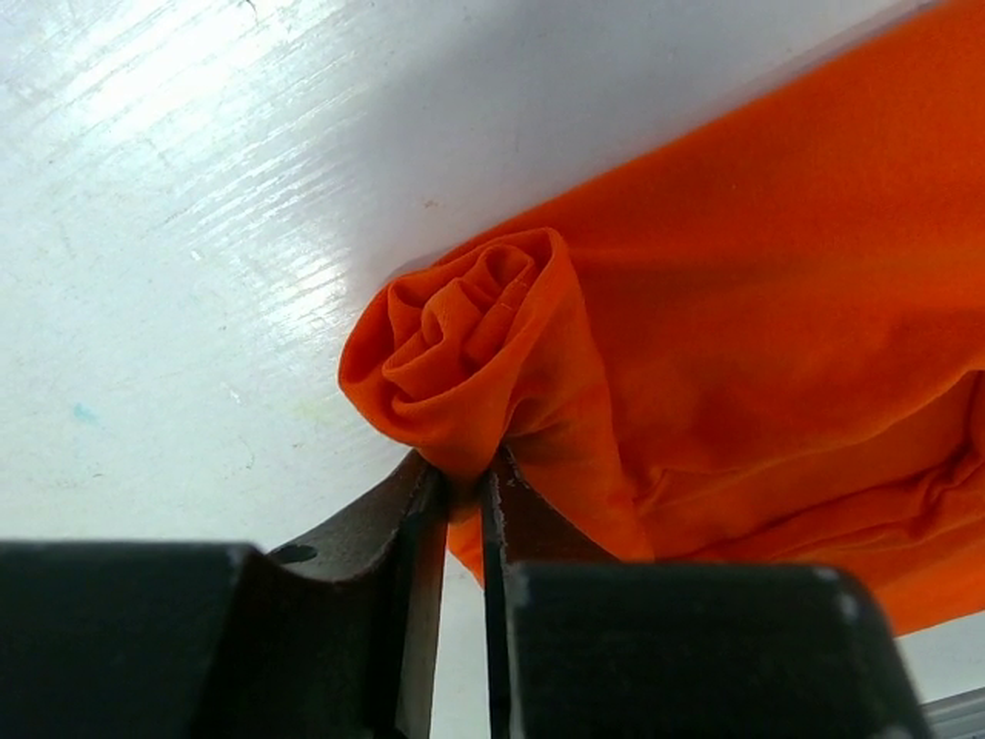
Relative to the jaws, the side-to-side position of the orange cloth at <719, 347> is 6 centimeters right.
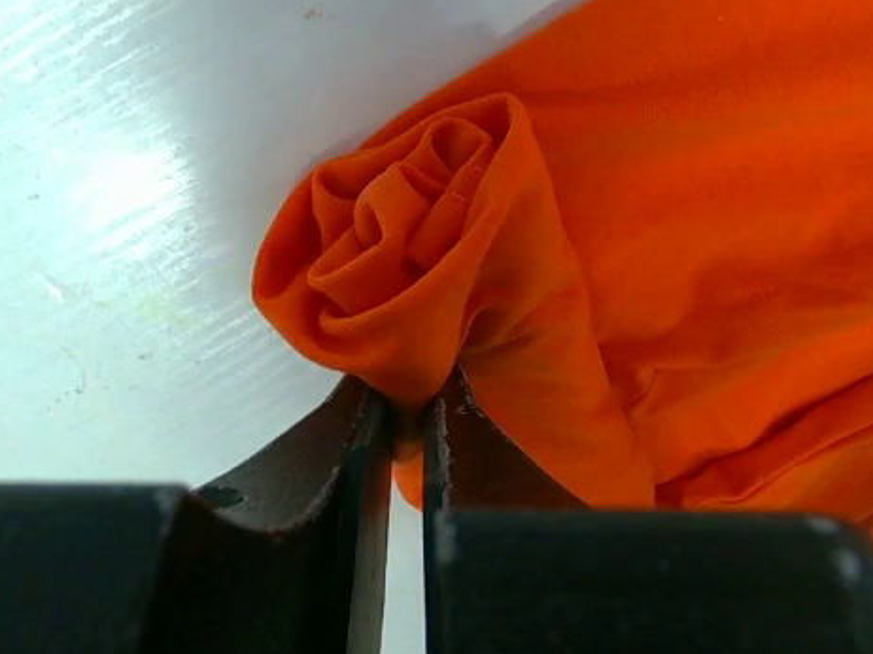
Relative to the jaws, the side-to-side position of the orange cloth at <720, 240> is 6 centimeters right.
